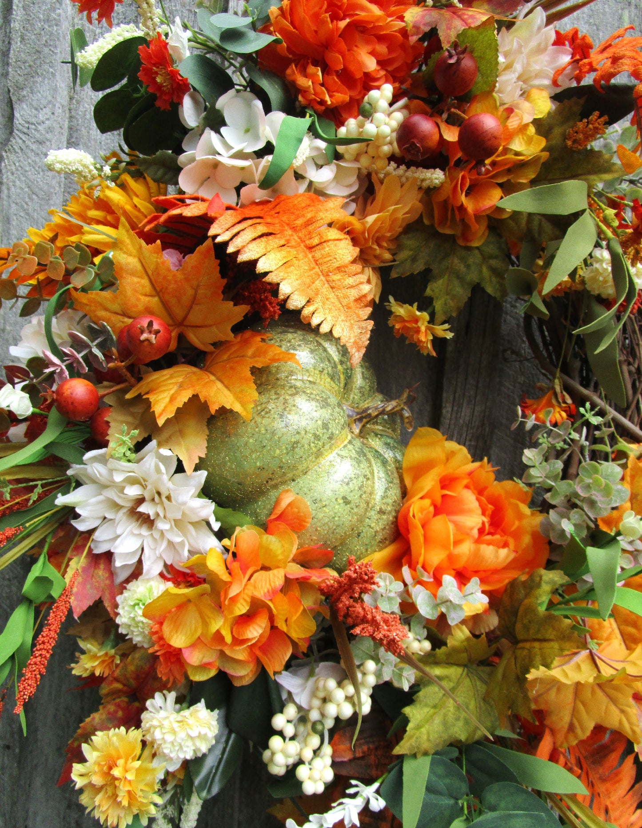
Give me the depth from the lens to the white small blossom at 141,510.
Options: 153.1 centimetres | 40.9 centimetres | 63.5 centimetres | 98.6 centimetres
40.9 centimetres

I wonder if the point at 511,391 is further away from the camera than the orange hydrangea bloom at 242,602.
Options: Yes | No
Yes

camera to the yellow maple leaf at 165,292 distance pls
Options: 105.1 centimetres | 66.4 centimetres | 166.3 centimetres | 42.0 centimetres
42.0 centimetres

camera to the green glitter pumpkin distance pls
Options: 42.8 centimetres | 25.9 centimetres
42.8 centimetres

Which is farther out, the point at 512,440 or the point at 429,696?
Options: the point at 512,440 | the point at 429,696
the point at 512,440

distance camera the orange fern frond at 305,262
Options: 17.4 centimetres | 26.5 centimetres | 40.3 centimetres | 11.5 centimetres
40.3 centimetres

